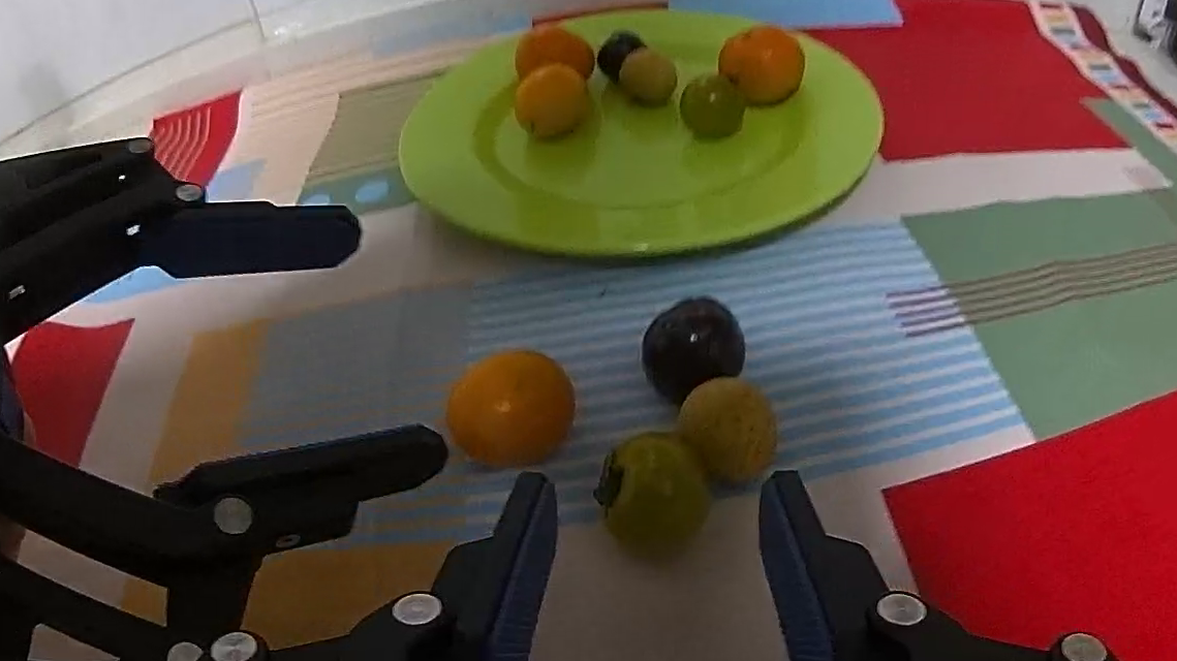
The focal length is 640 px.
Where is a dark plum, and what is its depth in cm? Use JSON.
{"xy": [691, 347], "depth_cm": 17.4}
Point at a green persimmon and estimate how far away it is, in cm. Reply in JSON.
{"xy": [657, 493], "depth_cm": 14.3}
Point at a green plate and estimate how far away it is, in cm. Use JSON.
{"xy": [781, 195], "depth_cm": 22.8}
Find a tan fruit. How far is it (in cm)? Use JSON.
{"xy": [729, 428], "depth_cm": 15.6}
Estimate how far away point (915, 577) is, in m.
0.14
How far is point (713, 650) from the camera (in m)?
0.14
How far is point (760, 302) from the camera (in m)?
0.21
